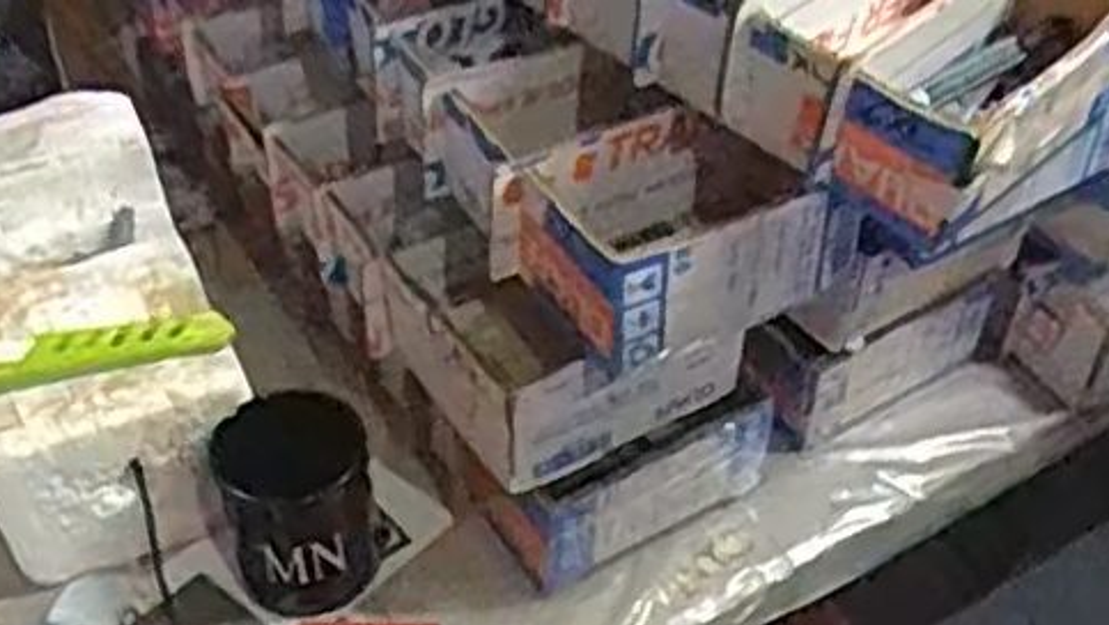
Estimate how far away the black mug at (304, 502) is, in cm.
74.3
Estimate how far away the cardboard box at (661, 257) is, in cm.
69.6
